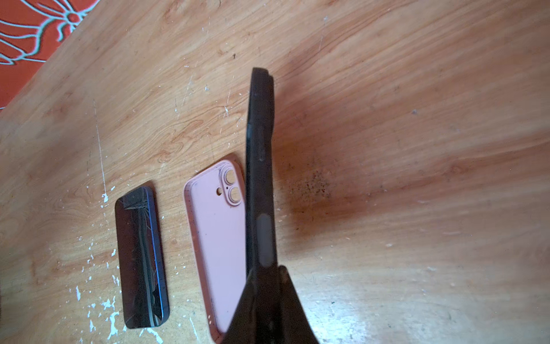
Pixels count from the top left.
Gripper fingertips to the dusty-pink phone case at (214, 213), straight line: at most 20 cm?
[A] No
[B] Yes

[B]

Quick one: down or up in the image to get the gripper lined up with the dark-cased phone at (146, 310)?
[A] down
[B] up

[A]

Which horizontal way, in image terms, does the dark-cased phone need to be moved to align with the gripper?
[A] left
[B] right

[B]

